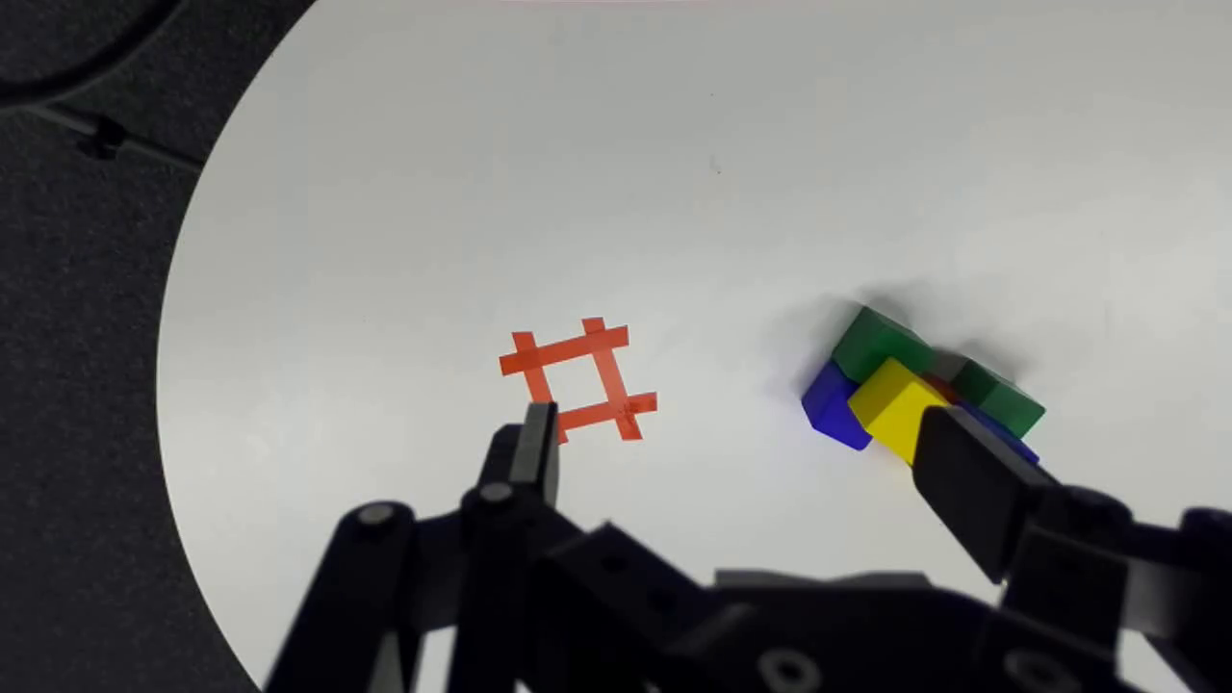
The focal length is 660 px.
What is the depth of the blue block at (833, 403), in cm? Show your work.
Real size ≈ 6.2 cm
Edge pixels: (813, 384), (870, 439)
Size in pixels = √((870 − 813)² + (439 − 384)²) = 79 px
Distance = focal length × real size ÷ size in pixels = 660 × 6.2 ÷ 79 = 51.8 cm
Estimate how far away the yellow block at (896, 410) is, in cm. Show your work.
Real size ≈ 5.3 cm
Edge pixels: (875, 439), (920, 379)
Size in pixels = √((920 − 875)² + (439 − 379)²) = 75 px
Distance = focal length × real size ÷ size in pixels = 660 × 5.3 ÷ 75 = 46.6 cm
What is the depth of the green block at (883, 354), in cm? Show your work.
Real size ≈ 4.5 cm
Edge pixels: (869, 376), (902, 327)
Size in pixels = √((902 − 869)² + (376 − 327)²) = 59 px
Distance = focal length × real size ÷ size in pixels = 660 × 4.5 ÷ 59 = 50.3 cm
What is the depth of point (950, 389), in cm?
54.7
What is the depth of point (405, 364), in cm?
59.7
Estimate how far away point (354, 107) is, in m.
0.523
